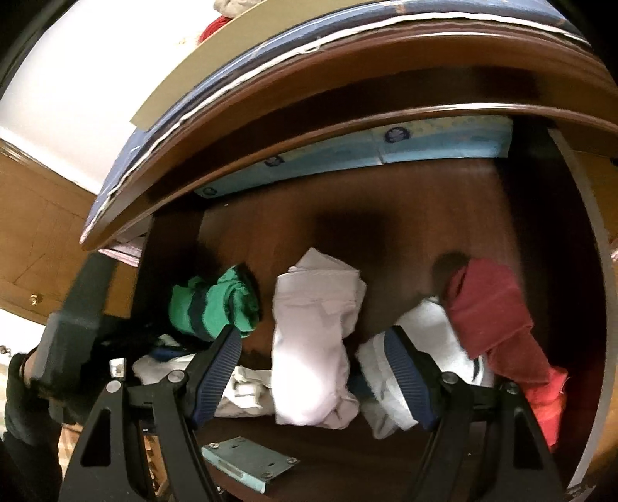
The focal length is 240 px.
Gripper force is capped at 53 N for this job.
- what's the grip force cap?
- 53 N
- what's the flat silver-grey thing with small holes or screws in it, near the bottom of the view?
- a metal plate or bracket
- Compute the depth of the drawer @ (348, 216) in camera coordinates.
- About 21.8 centimeters.
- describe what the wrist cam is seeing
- An open gripper is over a dark wooden drawer holding folded or bundled cloth items in green, pale pink, white and red, with a small metal plate near the bottom.
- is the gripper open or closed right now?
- open
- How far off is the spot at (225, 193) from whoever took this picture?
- Roughly 32.4 centimeters.
